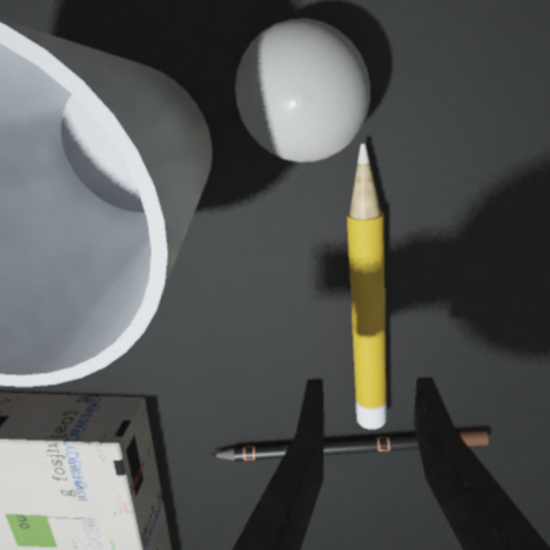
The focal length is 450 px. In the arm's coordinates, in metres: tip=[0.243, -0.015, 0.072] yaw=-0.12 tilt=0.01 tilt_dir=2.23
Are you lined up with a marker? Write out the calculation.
Marker: at (368, 296)
Going straight down, the gripper lands at: (361, 325)
Offset right in the picture ≈ 0.002 m
Offset up in the picture ≈ 0.013 m
Picture right, in the arm's axes = (cos(yaw), sin(yaw)) = (cos(-0.12), sin(-0.12)) = (0.993, -0.120)
Picture up, in the arm's axes = (-sin(yaw), cos(yaw)) = (0.120, 0.993)
Move = offset right × picture right + offset up × picture up = 0.002 × (0.993, -0.120) + 0.013 × (0.120, 0.993) = (0.004, 0.013) m
New position = tip + move = (0.243, -0.015) + (0.004, 0.013) = (0.247, -0.002) m
Distance to move = √(0.004² + 0.013²) = 0.014 m
Lined up (within 0.02 m)? 0.014 < 0.02, so yes
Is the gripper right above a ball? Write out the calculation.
Ball: at (302, 90)
Going straight down, the gripper lands at: (361, 325)
Offset right in the picture ≈ -0.018 m
Offset up in the picture ≈ 0.089 m
Picture right, in the arm's axes = (cos(yaw), sin(yaw)) = (cos(-0.12), sin(-0.12)) = (0.993, -0.120)
Picture up, in the arm's axes = (-sin(yaw), cos(yaw)) = (0.120, 0.993)
Move = offset right × picture right + offset up × picture up = -0.018 × (0.993, -0.120) + 0.089 × (0.120, 0.993) = (-0.007, 0.091) m
New position = tip + move = (0.243, -0.015) + (-0.007, 0.091) = (0.236, 0.076) m
Distance to move = √((-0.007)² + 0.091²) = 0.091 m
Lined up (within 0.02 m)? 0.091 ≥ 0.02, so no
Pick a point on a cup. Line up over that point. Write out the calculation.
Cup: at (17, 193)
Going straight down, the gripper lands at: (361, 325)
Offset right in the picture ≈ -0.108 m
Offset up in the picture ≈ 0.061 m
Picture right, in the arm's axes = (cos(yaw), sin(yaw)) = (cos(-0.12), sin(-0.12)) = (0.993, -0.120)
Picture up, in the arm's axes = (-sin(yaw), cos(yaw)) = (0.120, 0.993)
Move = offset right × picture right + offset up × picture up = -0.108 × (0.993, -0.120) + 0.061 × (0.120, 0.993) = (-0.100, 0.074) m
New position = tip + move = (0.243, -0.015) + (-0.100, 0.074) = (0.143, 0.059) m
Distance to move = √((-0.100)² + 0.074²) = 0.124 m
Lined up before the move (within 0.02 m)? 0.124 ≥ 0.02, so no
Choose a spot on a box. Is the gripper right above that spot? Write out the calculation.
Box: at (23, 497)
Going straight down, the gripper lands at: (361, 325)
Offset right in the picture ≈ -0.149 m
Offset up in the picture ≈ -0.077 m
Picture right, in the arm's axes = (cos(yaw), sin(yaw)) = (cos(-0.12), sin(-0.12)) = (0.993, -0.120)
Picture up, in the arm's axes = (-sin(yaw), cos(yaw)) = (0.120, 0.993)
Move = offset right × picture right + offset up × picture up = -0.149 × (0.993, -0.120) + (-0.077) × (0.120, 0.993) = (-0.157, -0.059) m
New position = tip + move = (0.243, -0.015) + (-0.157, -0.059) = (0.086, -0.074) m
Distance to move = √((-0.157)² + (-0.059)²) = 0.168 m
Lined up (within 0.02 m)? 0.168 ≥ 0.02, so no
